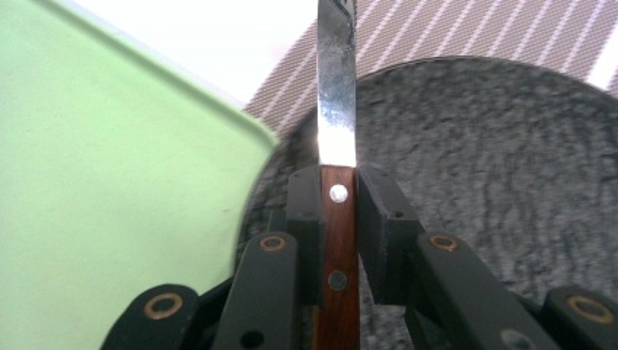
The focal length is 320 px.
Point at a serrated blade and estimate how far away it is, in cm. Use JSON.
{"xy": [333, 41], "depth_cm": 10.0}
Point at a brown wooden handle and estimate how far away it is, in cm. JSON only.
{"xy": [335, 317], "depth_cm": 8.9}
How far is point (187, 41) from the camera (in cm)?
20.2
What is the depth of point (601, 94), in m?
0.14
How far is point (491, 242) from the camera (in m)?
0.14
